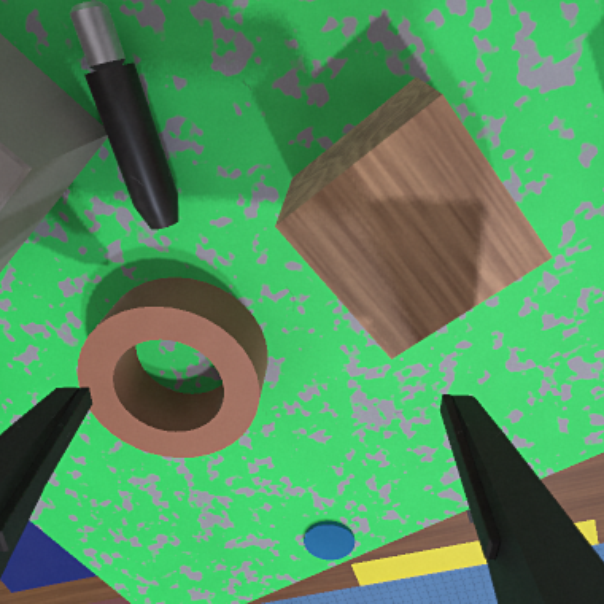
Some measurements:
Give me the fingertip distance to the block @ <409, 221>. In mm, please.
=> Looks like 51 mm.
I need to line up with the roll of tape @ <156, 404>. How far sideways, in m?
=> Just about 0.039 m to the left.
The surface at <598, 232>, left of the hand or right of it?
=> Should be right.
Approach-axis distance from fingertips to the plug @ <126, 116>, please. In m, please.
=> 0.036 m more.
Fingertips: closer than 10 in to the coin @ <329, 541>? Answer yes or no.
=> yes
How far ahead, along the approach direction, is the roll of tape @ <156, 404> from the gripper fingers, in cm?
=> About 3.6 cm.
